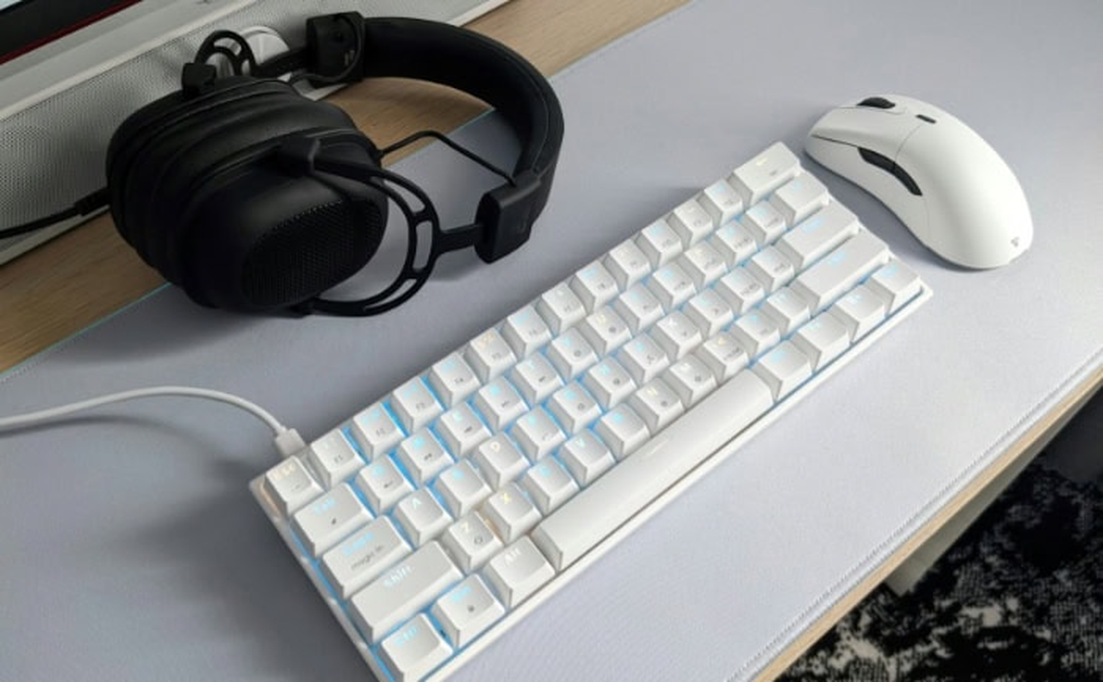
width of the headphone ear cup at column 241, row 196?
about 3.5 inches
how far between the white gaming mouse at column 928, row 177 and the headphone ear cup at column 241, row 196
about 11.6 inches
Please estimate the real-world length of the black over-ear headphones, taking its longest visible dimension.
about 7.0 inches
